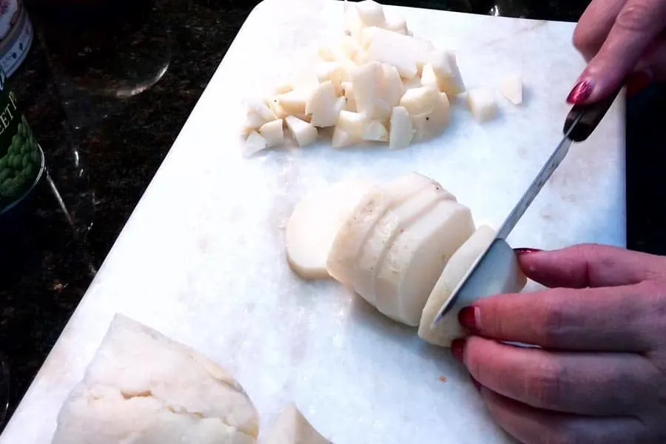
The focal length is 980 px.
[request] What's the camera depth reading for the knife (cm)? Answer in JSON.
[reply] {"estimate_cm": 46.9}
